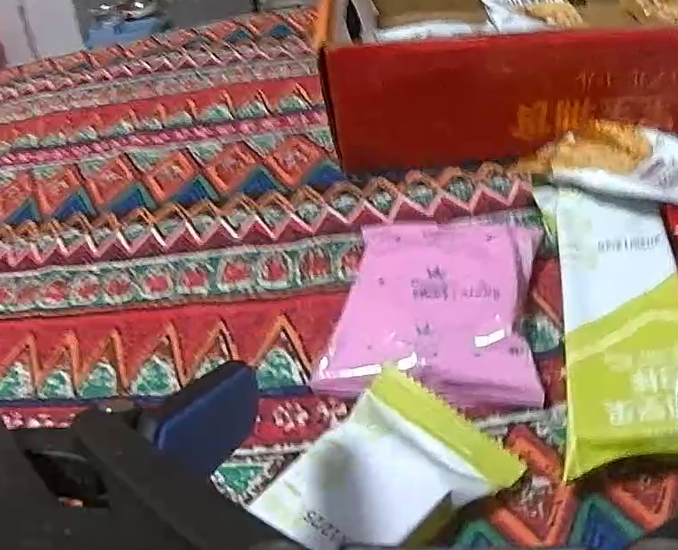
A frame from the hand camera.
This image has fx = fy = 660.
1. The red box at x=601, y=95 farther than the green-and-white packet at x=389, y=468 by? In inches, please. Answer in a sentence.
The red box at x=601, y=95 sits deeper in the scene than the green-and-white packet at x=389, y=468, by 4.2 in.
2. I'm wondering how far the red box at x=601, y=95 is from the pink packet at x=435, y=313. In inches, please. Answer in a sentence.
Measured point to point, the pink packet at x=435, y=313 and the red box at x=601, y=95 are 5.8 in apart.
3. Kindly provide the distance between the spot at x=84, y=339 and the green-and-white packet at x=389, y=468. In inches, please. Answer in a sentence.
As the crow flies, the spot at x=84, y=339 to the green-and-white packet at x=389, y=468 is 5.9 in.
4. Which is more close to camera, the pink packet at x=435, y=313 or the spot at x=84, y=339? Answer in a sentence.
Between the spot at x=84, y=339 and the pink packet at x=435, y=313, the nearer to the camera turns out to be the pink packet at x=435, y=313.
5. I want to know how far the spot at x=289, y=57 is from the camera. In inches, please. Tell me briefly.
The camera depth at the spot at x=289, y=57 is 17.8 in.
6. Compute the depth of the spot at x=243, y=198 in camera coordinates. In inches, please. Answer in a sentence.
By my estimate, the spot at x=243, y=198 is 12.8 in from the camera.
7. Distance from camera to the spot at x=289, y=2: does it exceed 100 in?
no
